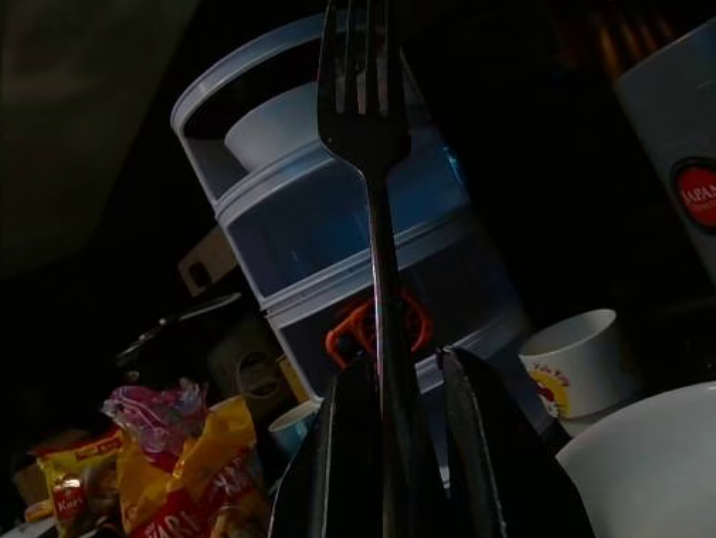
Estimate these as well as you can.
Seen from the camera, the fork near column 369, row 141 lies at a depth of 14.7 centimetres.
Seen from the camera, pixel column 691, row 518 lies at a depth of 31.0 centimetres.
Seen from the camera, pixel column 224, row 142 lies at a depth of 54.3 centimetres.
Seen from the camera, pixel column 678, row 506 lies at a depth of 32.1 centimetres.
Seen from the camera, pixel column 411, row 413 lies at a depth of 9.4 centimetres.
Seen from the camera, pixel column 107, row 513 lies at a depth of 89.8 centimetres.
